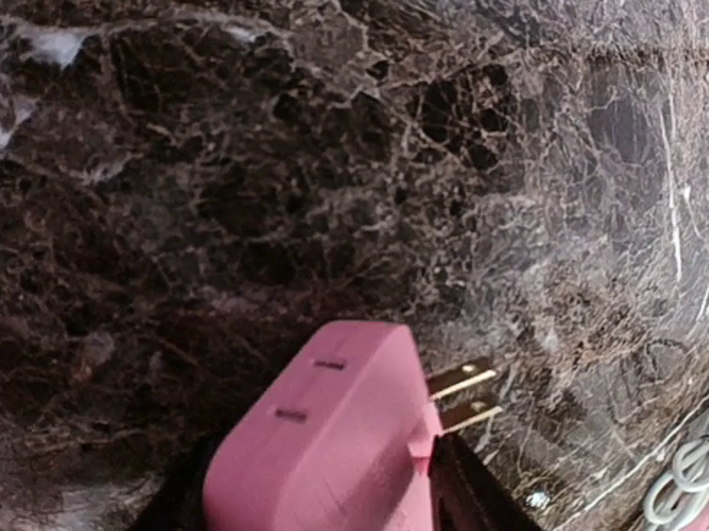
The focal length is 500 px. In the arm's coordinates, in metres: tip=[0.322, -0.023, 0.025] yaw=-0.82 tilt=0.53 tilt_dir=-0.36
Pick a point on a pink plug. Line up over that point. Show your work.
Pink plug: at (327, 458)
Going straight down, the gripper lands at: (337, 458)
Gap right in the image ≈ -0.011 m
Gap up in the image ≈ 0.019 m
Image right, in the arm's axes = (cos(yaw), sin(yaw)) = (cos(-0.82), sin(-0.82)) = (0.682, -0.731)
Image up, in the arm's axes = (-sin(yaw), cos(yaw)) = (0.731, 0.682)
Move = gap right × image right + gap up × image up = -0.011 × (0.682, -0.731) + 0.019 × (0.731, 0.682) = (0.006, 0.021) m
Goal = tip + move = (0.322, -0.023) + (0.006, 0.021) = (0.328, -0.002) m
Length of the move = √(0.006² + 0.021²) = 0.022 m
Lined up before moving (within 0.02 m)? 0.022 ≥ 0.02, so no
